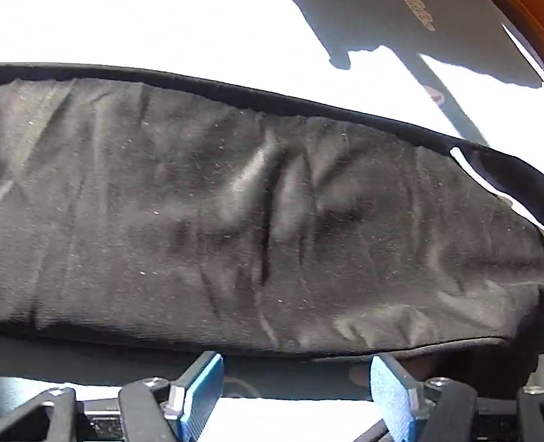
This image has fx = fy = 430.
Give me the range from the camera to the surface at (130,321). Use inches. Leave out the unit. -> 8.3
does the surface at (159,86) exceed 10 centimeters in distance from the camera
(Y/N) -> Y
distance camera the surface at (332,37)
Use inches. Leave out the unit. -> 17.7
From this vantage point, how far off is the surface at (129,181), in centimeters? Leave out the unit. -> 25.6
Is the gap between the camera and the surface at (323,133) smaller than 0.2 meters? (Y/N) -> N
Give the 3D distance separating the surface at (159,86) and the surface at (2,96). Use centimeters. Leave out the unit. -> 11.8
